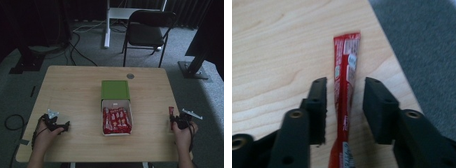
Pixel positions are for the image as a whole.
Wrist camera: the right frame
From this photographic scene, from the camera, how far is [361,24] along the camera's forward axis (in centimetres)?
16.6

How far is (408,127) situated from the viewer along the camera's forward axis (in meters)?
0.064

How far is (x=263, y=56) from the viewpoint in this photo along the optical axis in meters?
0.163

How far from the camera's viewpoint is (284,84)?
0.469 ft

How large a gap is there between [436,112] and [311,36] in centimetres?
70.6

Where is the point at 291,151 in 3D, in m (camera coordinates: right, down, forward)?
(-0.018, 0.023, 0.050)

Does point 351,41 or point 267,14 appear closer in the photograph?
point 351,41

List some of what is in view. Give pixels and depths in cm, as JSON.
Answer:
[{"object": "red snack bar", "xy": [344, 70], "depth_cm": 11.5}]

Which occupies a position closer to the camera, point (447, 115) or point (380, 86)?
point (380, 86)

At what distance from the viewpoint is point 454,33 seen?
867mm

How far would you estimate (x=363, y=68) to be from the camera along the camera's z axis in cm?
14.0

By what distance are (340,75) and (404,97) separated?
5.4 centimetres

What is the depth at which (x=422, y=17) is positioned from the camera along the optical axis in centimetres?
94.6

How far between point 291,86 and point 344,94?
0.065 m

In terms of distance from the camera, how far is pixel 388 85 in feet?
0.429

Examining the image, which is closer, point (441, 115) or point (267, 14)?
point (267, 14)

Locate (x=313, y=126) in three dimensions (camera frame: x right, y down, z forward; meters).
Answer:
(-0.016, 0.022, 0.078)

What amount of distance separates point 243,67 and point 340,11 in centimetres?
12.9
